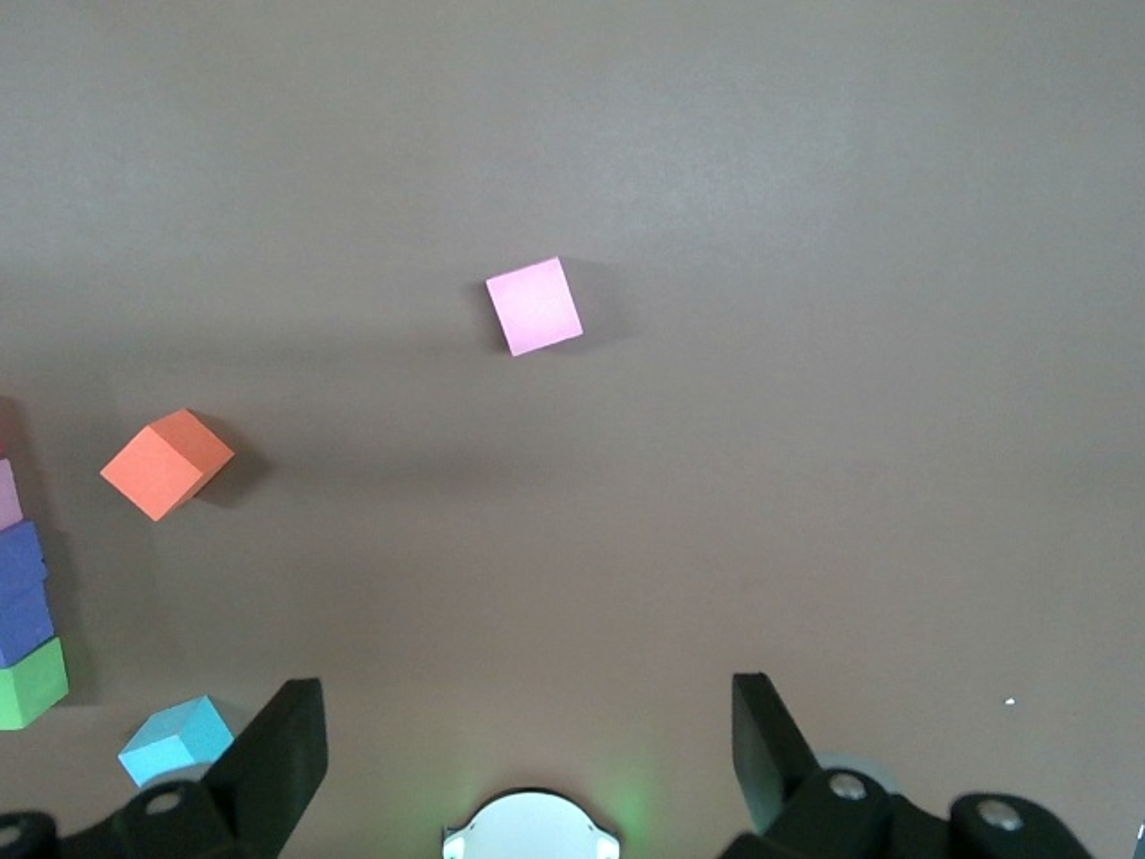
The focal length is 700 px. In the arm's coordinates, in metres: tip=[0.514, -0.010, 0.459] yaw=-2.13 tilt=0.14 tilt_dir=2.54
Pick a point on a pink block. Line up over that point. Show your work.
Pink block: pixel (530, 296)
Spot straight below the gripper: (561, 368)
Offset right in the image ≈ -0.022 m
Offset up in the image ≈ 0.067 m
Image right, in the arm's axes = (cos(yaw), sin(yaw)) = (cos(-2.13), sin(-2.13)) = (-0.531, -0.848)
Image up, in the arm's axes = (-sin(yaw), cos(yaw)) = (0.848, -0.531)
Move = offset right × image right + offset up × image up = -0.022 × (-0.531, -0.848) + 0.067 × (0.848, -0.531) = (0.068, -0.017) m
Target = tip + move = (0.514, -0.010) + (0.068, -0.017) = (0.582, -0.027) m
Distance to move = √(0.068² + (-0.017)²) = 0.070 m
Lined up already (within 0.02 m)? 0.070 ≥ 0.02, so no
